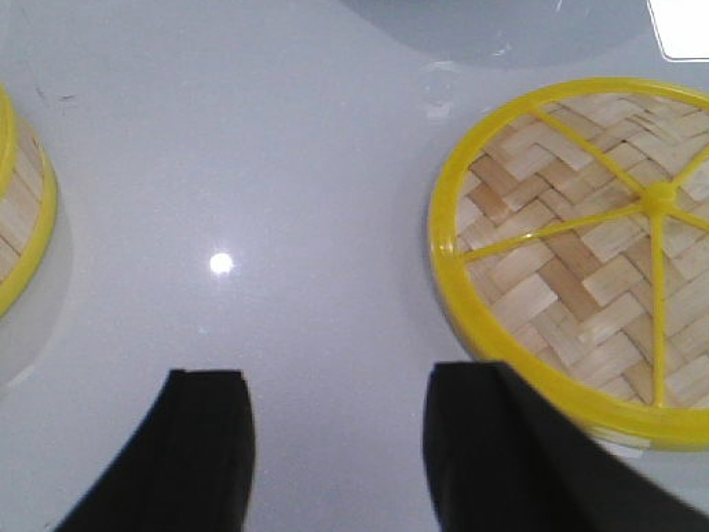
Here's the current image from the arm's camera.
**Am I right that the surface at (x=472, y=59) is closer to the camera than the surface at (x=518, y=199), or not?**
No.

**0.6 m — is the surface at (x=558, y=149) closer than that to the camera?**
Yes.

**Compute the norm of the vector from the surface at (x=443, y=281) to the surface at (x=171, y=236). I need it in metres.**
I get 0.164 m.

